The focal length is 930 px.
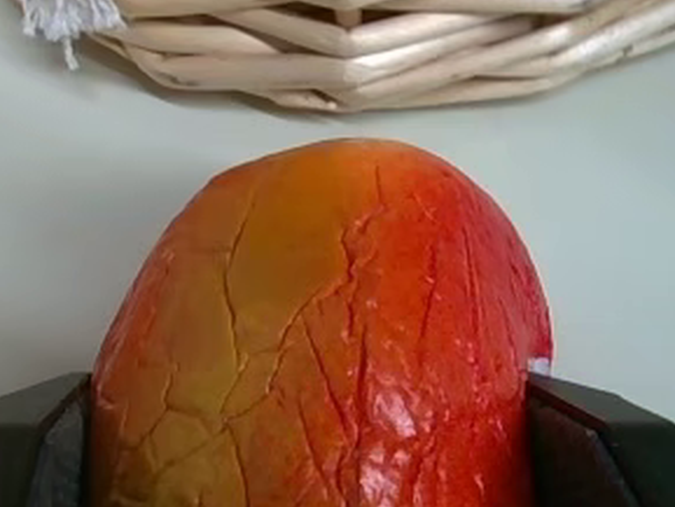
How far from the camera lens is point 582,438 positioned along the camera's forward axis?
8.0 cm

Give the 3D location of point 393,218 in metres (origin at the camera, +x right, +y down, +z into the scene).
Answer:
(0.005, -0.003, 0.092)

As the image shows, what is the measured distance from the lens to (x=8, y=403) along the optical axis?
3.32 inches

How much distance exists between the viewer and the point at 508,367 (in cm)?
9.0

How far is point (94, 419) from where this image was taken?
3.39 inches

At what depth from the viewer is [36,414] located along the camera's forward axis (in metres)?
0.079

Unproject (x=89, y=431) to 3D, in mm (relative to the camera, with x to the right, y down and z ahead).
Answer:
(-24, 17, 86)

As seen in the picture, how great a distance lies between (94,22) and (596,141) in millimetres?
86

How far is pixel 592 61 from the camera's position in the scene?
0.168 metres

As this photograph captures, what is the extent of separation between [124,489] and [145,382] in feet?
0.035

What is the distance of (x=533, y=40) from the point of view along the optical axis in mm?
162

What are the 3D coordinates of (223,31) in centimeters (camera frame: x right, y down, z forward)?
(-1.9, -3.6, 15.3)

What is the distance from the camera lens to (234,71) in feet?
0.519

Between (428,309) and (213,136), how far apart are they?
0.092 meters

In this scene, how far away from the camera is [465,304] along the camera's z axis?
8.9cm

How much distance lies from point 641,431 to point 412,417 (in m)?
0.019

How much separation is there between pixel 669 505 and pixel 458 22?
10.1 centimetres
